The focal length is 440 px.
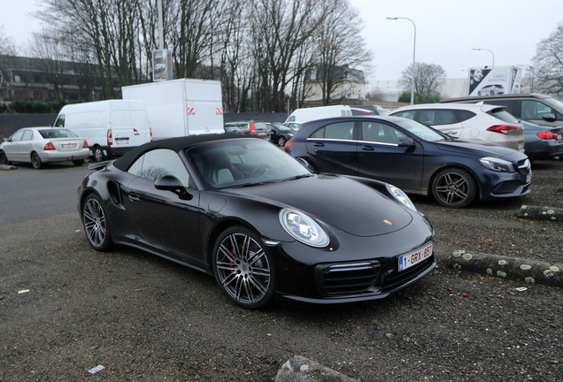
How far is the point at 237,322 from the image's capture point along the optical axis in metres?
3.26

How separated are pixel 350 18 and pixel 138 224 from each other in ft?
153

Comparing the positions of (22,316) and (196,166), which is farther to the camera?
(196,166)

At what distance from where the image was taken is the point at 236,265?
3498mm

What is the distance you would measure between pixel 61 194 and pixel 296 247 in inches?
317

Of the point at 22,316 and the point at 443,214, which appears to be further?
the point at 443,214

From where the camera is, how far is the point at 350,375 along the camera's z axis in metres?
2.53

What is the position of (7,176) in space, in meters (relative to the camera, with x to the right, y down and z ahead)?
(-8.55, -0.46, 13.72)

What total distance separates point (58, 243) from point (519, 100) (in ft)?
37.1

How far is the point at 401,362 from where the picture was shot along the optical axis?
2.65 metres

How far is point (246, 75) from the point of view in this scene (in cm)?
4703

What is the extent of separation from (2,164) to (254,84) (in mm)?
33164

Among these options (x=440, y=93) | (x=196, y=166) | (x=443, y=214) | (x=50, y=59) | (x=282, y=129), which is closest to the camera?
(x=196, y=166)

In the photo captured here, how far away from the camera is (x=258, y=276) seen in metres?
3.38

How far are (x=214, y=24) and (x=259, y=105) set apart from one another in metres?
13.6

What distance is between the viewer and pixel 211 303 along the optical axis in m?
3.61

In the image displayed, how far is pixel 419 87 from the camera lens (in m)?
72.9

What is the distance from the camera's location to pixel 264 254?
3.28 m

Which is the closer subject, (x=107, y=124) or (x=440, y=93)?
(x=107, y=124)

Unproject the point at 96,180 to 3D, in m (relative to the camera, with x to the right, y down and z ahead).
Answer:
(-2.13, -0.12, 5.07)

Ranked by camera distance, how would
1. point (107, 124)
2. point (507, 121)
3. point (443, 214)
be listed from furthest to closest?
1. point (107, 124)
2. point (507, 121)
3. point (443, 214)

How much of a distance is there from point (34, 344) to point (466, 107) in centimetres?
917

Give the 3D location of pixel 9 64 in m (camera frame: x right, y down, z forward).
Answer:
(-23.09, -10.78, 37.28)
